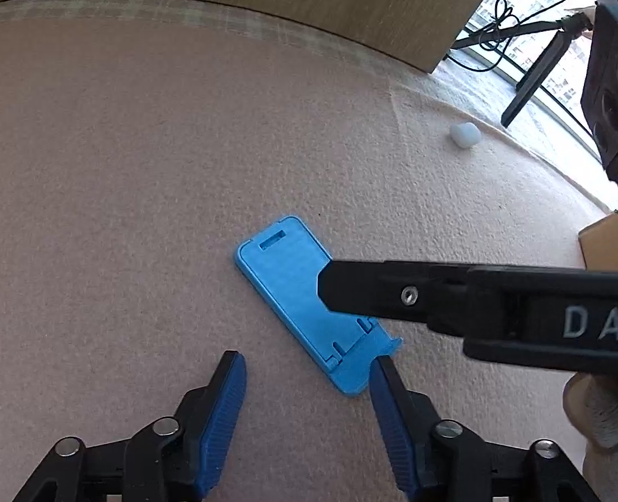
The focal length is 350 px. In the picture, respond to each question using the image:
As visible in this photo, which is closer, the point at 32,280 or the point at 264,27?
the point at 32,280

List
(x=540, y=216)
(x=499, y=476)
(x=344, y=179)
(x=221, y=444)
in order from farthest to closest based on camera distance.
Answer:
(x=540, y=216), (x=344, y=179), (x=221, y=444), (x=499, y=476)

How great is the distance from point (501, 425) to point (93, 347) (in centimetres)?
21.7

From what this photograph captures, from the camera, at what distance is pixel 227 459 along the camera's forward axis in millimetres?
107

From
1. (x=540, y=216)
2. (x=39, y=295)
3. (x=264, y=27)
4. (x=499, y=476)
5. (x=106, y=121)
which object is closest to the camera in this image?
(x=499, y=476)

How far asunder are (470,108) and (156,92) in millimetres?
296

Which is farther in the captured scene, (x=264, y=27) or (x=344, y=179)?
(x=264, y=27)

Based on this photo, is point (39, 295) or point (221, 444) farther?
point (39, 295)

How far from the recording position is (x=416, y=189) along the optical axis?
0.684 ft

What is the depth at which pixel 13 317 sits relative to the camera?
9.3cm

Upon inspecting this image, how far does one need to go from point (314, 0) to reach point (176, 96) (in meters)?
0.16

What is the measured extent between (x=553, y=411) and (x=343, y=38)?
35.2 centimetres

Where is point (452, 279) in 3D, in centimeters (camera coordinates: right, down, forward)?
(3.3, 0.6, 7.5)

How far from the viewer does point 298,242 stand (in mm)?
152

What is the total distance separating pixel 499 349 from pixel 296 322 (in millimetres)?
86

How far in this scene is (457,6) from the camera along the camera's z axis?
235mm

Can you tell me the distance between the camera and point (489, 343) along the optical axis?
64mm

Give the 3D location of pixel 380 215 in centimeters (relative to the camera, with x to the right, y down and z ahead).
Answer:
(3.9, -2.0, 18.5)

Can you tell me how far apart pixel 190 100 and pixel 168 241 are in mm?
85

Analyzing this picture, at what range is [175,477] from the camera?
58 millimetres

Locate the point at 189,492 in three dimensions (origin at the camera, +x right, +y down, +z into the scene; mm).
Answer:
(-26, 52, 57)

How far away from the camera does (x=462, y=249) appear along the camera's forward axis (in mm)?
206

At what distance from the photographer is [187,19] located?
195mm
